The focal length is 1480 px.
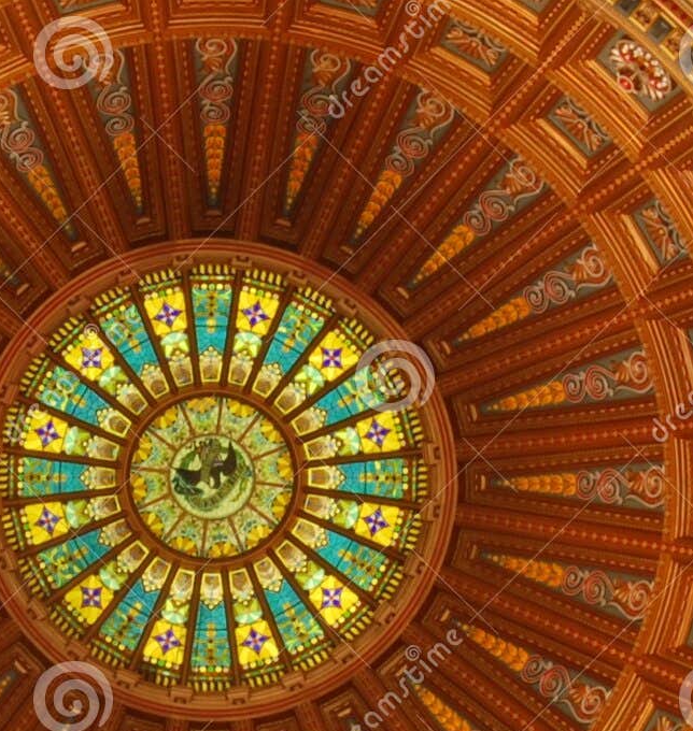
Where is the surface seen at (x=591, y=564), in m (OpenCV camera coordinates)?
(4.42, 3.62, 26.92)

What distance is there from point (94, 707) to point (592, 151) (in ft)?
43.7

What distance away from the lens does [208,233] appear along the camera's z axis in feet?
93.0

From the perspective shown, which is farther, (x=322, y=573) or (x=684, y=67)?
(x=322, y=573)

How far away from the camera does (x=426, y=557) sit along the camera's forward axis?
28.1 meters

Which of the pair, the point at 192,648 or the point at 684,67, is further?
the point at 192,648

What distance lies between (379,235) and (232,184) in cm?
287

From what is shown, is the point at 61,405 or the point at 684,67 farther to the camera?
the point at 61,405

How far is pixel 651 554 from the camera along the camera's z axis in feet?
85.2

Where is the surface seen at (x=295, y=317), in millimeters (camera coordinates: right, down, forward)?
(-1004, -900, 28995)

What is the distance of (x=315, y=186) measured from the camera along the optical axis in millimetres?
27807

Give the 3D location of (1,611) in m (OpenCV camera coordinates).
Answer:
(-6.51, 4.61, 27.25)

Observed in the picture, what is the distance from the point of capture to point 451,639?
27.8 m

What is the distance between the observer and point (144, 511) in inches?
1142

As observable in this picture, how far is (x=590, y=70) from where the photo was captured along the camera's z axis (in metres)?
23.6

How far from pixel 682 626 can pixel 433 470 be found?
5.72 meters

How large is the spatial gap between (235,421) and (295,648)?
4.67 metres

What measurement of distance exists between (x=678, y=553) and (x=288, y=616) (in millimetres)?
7623

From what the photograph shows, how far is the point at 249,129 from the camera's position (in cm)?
2702

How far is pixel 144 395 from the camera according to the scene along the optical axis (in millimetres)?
28982

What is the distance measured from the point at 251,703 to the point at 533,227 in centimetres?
1014
